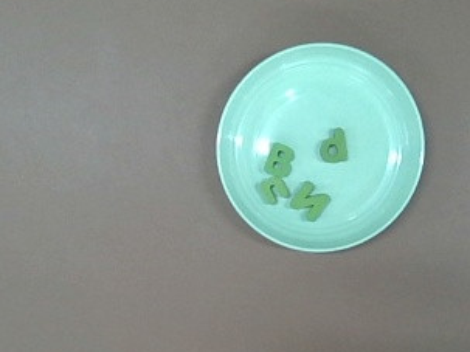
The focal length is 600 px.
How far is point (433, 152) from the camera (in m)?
0.60
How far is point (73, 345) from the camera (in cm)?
64.2
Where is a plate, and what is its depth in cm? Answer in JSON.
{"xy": [320, 148], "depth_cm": 59.9}
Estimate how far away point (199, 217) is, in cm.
61.8
